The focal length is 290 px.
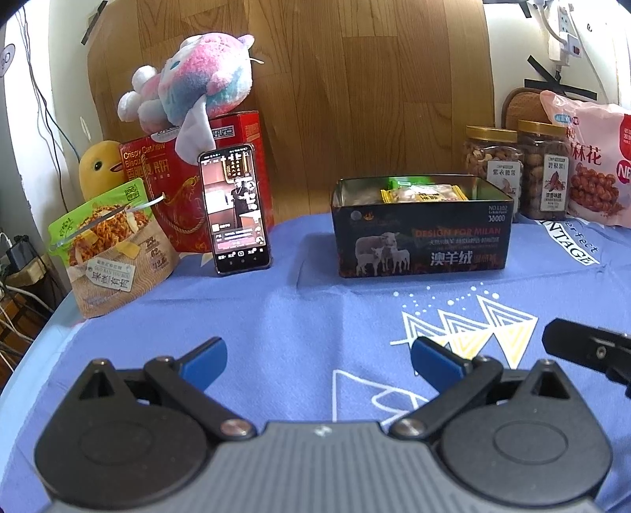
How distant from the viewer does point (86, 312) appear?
0.306m

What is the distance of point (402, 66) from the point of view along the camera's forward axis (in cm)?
38.3

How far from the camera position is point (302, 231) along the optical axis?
0.449 m

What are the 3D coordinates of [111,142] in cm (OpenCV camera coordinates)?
(-35.1, -21.4, 36.0)

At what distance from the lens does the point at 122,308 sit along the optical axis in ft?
1.075

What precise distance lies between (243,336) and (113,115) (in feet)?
1.736

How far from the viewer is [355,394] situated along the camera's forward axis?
0.202m

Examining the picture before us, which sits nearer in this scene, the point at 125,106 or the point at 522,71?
the point at 125,106

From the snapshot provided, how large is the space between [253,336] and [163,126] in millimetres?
324

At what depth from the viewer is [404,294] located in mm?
291

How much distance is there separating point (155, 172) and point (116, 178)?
0.079 meters

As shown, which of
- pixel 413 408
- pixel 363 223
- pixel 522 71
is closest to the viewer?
pixel 413 408

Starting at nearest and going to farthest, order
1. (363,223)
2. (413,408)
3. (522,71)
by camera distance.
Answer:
(413,408)
(363,223)
(522,71)

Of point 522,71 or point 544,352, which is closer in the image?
point 544,352

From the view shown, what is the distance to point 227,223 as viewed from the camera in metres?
0.361

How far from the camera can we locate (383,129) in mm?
451

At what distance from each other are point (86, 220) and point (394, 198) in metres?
0.383

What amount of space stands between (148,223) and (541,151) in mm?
609

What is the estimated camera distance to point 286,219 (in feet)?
1.701

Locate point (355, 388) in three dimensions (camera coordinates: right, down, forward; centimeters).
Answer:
(2.4, 8.7, 20.6)

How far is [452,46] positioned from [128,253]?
1.960 feet

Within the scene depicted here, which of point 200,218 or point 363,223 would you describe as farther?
point 200,218

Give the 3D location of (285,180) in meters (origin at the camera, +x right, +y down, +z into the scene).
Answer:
(-0.066, -0.162, 0.506)
